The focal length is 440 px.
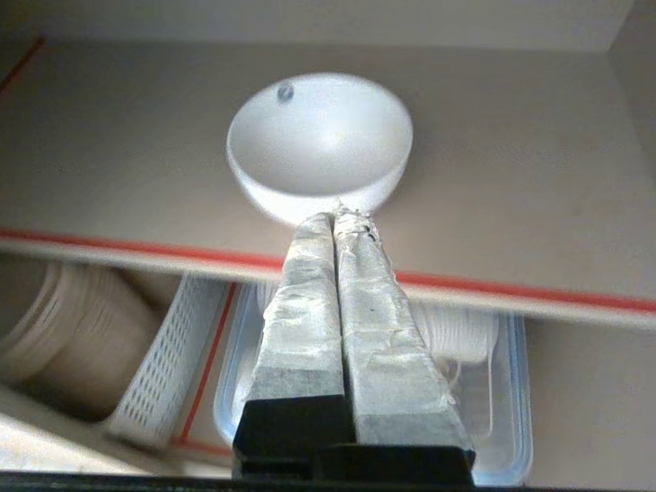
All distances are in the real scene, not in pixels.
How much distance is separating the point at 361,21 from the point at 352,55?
0.104 feet

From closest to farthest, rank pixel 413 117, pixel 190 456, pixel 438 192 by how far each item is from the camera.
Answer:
pixel 438 192
pixel 413 117
pixel 190 456

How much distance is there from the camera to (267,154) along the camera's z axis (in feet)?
1.047

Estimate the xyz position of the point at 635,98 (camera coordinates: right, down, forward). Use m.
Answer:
(0.237, -0.114, 0.352)

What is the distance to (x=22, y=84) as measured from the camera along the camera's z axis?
43.7cm

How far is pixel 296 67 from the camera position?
430 millimetres

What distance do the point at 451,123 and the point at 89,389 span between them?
448mm

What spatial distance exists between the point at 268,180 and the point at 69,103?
0.257 meters

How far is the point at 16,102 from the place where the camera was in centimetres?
41.8

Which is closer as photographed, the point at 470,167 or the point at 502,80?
the point at 470,167

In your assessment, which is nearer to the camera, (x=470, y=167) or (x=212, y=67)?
(x=470, y=167)

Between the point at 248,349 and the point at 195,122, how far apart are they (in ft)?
0.823

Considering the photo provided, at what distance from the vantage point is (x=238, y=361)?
0.471m

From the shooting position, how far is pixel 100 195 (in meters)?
0.341

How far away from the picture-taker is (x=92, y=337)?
43.8cm

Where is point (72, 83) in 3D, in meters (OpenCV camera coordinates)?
(-0.264, -0.169, 0.432)

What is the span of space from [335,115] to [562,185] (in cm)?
17.3

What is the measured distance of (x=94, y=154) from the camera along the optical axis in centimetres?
36.8

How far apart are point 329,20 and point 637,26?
0.849 feet

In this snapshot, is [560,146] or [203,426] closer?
[560,146]

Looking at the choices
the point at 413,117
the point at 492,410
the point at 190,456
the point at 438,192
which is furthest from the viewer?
the point at 190,456

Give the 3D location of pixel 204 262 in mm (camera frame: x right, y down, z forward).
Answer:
(-87, 12, 304)

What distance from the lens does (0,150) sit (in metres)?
0.377
